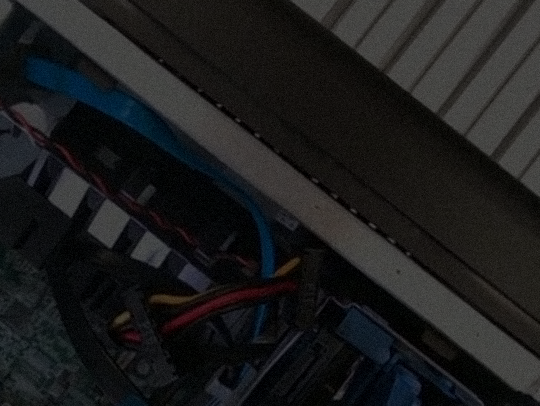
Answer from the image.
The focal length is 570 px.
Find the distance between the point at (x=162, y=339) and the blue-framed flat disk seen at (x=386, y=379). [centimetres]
Taking depth into account, the point at (x=162, y=339) and the blue-framed flat disk seen at (x=386, y=379) are 9.9 centimetres apart.
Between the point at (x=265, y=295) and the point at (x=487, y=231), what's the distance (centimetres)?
distance from the point at (x=265, y=295) to the point at (x=487, y=231) is roughly 6.4 centimetres
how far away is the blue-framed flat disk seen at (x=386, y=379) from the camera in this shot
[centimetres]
The photo places the blue-framed flat disk seen at (x=386, y=379) at a depth of 19.6 centimetres.
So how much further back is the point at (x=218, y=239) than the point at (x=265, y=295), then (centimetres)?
The distance from the camera to the point at (x=218, y=239) minus the distance to the point at (x=265, y=295) comes out to 7.4 centimetres.
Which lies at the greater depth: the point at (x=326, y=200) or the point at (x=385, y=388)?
Of the point at (x=326, y=200) and the point at (x=385, y=388), the more remote from the camera is the point at (x=385, y=388).
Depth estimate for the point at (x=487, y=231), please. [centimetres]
The estimated depth of the point at (x=487, y=231) from the camera is 15.5 centimetres.
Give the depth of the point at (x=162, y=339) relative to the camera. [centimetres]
The point at (x=162, y=339) has a depth from the camera of 13.0 centimetres.
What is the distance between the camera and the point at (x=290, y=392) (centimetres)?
The distance between the lens and the point at (x=290, y=392) is 17.2 centimetres.
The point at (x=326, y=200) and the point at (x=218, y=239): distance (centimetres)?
As the crow flies, the point at (x=326, y=200) to the point at (x=218, y=239) is 7.0 centimetres.
